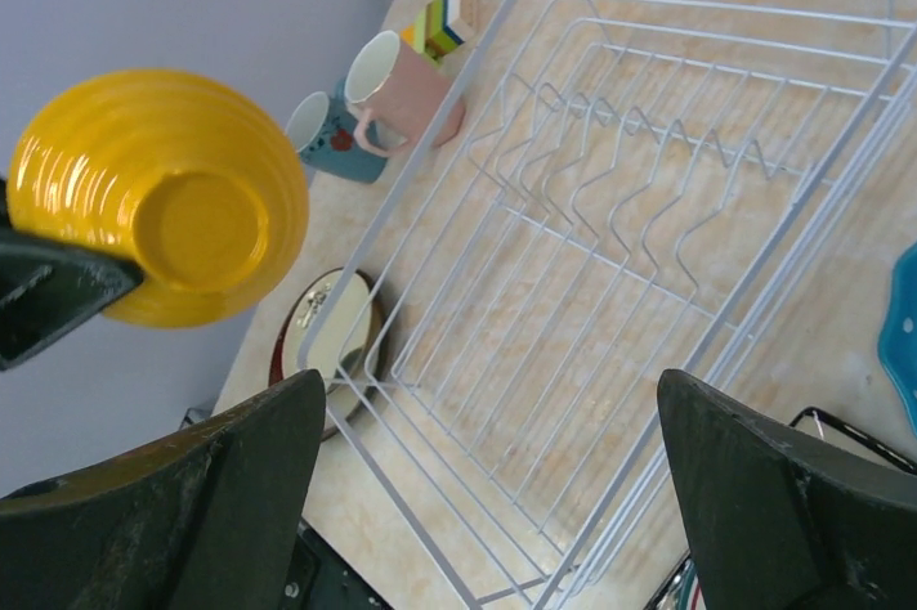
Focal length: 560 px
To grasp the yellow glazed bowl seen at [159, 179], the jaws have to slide left.
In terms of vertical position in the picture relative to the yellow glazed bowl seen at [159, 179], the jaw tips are further down.
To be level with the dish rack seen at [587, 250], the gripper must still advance 26 cm.
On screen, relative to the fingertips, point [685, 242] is higher.
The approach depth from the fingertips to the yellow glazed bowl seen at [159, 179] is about 10 cm.
